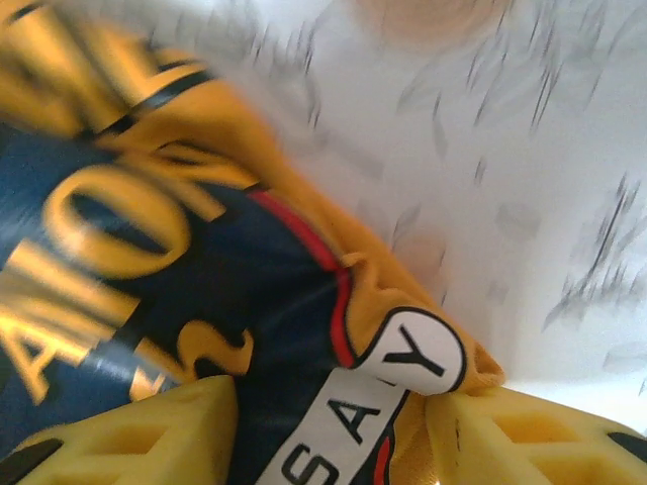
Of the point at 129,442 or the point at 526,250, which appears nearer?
the point at 129,442

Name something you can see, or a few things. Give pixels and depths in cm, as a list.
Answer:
- printed cloth [253, 273]: 7.8 cm

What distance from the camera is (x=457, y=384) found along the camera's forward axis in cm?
7.7

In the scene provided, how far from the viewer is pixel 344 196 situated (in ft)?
0.31

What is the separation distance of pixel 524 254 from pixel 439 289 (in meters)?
0.02

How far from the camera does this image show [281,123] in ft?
0.30

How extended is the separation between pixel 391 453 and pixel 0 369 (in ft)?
0.29

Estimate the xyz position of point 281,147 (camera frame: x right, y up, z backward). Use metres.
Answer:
(-0.010, 0.022, -0.092)

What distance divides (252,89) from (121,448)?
76 mm

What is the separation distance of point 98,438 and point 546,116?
0.352 feet

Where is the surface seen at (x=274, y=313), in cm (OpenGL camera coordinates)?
(-1.0, -1.4, -8.0)

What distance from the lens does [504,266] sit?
94 millimetres

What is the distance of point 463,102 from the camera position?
8.7 cm

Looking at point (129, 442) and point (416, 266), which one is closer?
point (129, 442)

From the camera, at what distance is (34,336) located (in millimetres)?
82

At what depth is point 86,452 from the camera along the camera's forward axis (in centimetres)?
6.1

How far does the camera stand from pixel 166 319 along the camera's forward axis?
0.08m
